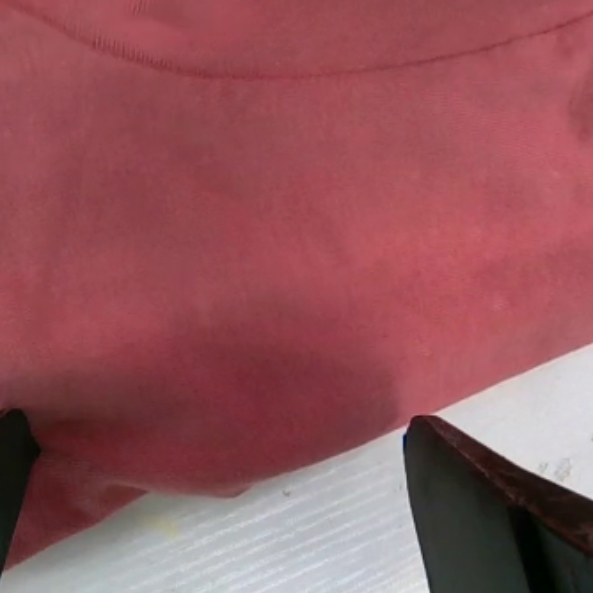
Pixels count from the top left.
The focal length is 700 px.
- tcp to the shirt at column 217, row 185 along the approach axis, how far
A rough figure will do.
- About 3 cm.
